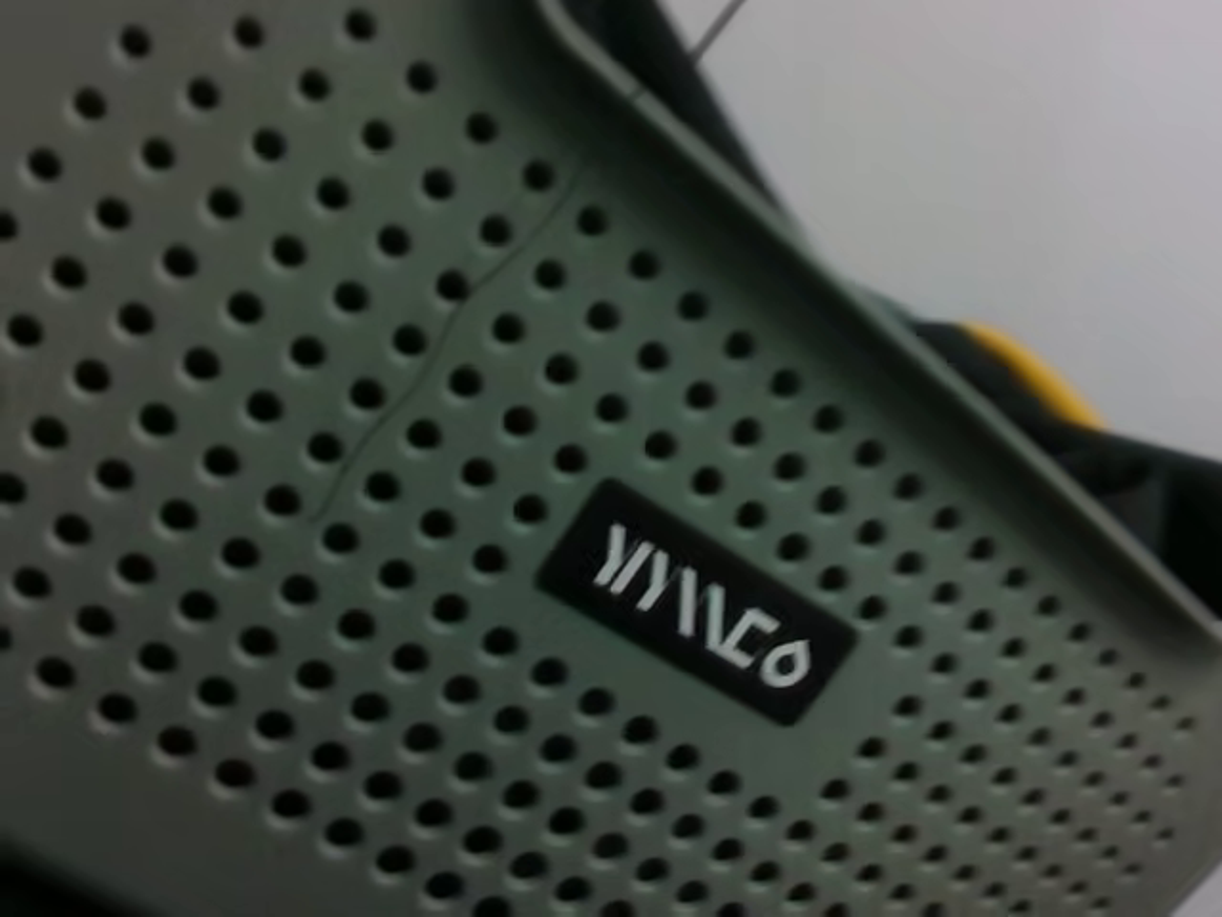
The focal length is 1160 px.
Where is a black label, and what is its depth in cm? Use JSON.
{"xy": [634, 568], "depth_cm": 18.0}
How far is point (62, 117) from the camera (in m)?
0.147
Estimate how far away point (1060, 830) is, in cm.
22.8
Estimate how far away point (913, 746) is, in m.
0.208
